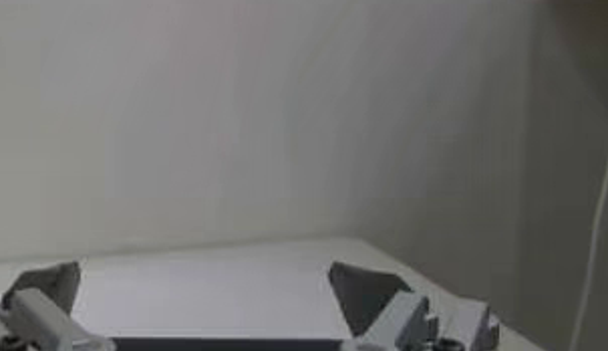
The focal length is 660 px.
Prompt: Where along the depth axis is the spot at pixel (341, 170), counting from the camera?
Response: 774 millimetres

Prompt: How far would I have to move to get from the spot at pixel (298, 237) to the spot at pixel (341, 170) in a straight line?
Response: 89 millimetres

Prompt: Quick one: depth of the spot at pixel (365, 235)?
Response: 797 millimetres

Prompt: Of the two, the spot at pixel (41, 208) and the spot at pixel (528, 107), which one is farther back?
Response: The spot at pixel (528, 107)

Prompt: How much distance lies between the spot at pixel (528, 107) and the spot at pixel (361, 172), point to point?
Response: 219 millimetres

